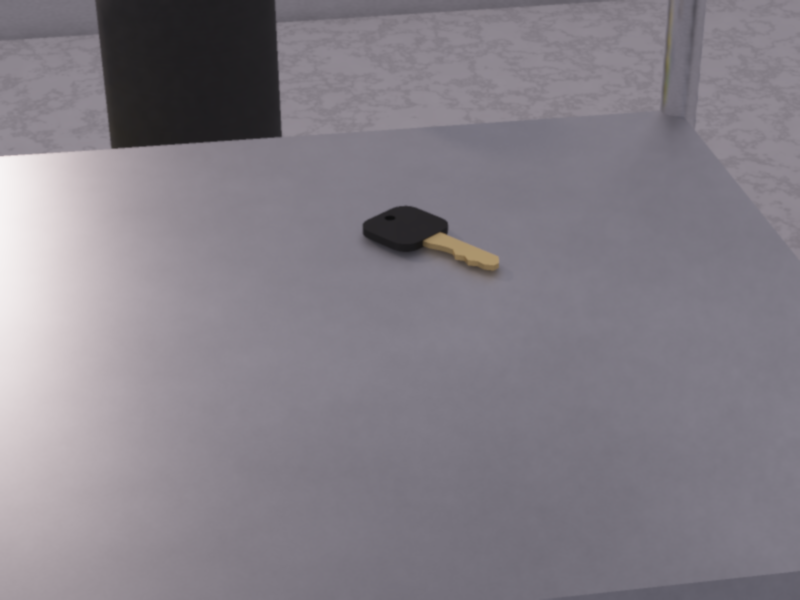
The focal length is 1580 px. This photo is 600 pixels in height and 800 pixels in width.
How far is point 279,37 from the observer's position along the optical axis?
3673mm

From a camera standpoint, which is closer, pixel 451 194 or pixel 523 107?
pixel 451 194

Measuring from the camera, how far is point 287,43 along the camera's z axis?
11.936ft

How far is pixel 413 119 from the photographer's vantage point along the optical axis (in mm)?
3240

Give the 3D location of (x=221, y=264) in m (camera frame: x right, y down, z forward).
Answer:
(-0.060, -0.012, 0.536)

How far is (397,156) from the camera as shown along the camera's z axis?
24.13 inches

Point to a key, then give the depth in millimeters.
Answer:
(421, 234), 548 millimeters

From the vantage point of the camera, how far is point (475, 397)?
1.518 feet

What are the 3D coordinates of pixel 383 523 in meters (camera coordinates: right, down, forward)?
(-0.004, 0.058, 0.411)

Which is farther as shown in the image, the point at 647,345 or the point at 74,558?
the point at 647,345

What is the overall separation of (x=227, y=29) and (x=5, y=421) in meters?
0.34

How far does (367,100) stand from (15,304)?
9.351ft

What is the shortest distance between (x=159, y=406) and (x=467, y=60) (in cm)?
313.1

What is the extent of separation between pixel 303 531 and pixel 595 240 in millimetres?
187

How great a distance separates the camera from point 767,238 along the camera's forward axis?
549 millimetres

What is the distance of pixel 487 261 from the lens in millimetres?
531

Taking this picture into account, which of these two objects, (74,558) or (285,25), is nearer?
(74,558)

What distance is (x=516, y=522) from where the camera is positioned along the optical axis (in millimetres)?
410
